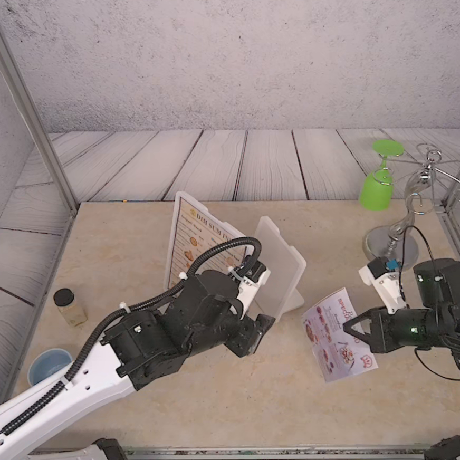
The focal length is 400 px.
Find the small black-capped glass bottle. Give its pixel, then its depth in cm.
(64, 298), 91.0 cm
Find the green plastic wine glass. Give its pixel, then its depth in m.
(376, 188), 1.024 m
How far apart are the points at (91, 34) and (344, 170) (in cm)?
75.6
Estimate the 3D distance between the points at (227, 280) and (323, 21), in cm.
65.7
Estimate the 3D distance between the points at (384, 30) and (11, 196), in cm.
94.3
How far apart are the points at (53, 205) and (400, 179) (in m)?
0.960
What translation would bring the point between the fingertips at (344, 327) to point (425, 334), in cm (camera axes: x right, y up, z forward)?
9.0, 1.8, -11.9
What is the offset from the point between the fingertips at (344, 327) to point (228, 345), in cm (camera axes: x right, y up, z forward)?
-20.3, -0.6, -8.7
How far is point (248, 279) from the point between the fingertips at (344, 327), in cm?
23.2
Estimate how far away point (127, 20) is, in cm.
87.1
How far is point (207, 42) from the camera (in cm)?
90.7
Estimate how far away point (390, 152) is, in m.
0.956
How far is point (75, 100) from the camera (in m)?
1.013
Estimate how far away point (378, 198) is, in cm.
104.4
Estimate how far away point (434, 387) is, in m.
0.872
